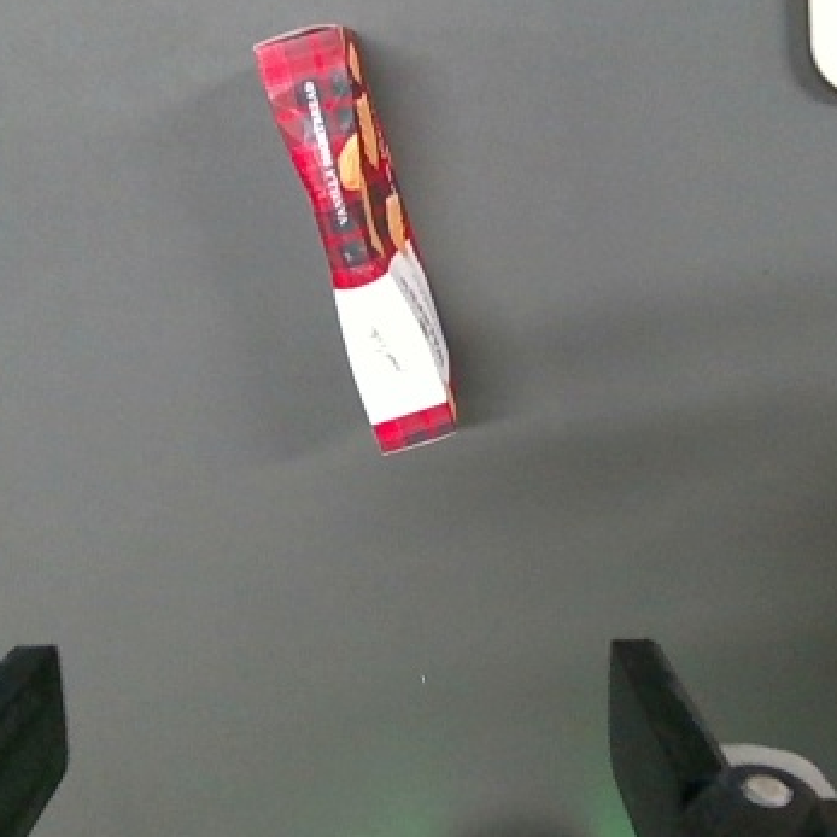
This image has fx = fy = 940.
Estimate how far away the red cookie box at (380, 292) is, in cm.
47.1
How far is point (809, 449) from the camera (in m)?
0.595
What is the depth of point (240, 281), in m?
0.561
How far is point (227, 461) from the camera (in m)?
0.594
